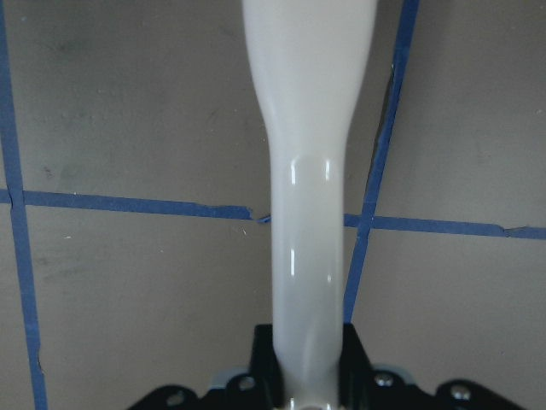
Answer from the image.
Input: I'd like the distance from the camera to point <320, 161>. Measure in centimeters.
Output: Looks like 11.9 cm.
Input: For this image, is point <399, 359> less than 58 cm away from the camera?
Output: Yes.
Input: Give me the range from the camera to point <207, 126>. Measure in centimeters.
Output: 25.3 cm or so.
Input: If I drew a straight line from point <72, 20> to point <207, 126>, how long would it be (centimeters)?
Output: They're about 9.5 cm apart.
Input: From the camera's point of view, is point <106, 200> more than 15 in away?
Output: No.
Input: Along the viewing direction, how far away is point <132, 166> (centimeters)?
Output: Maybe 25.8 cm.
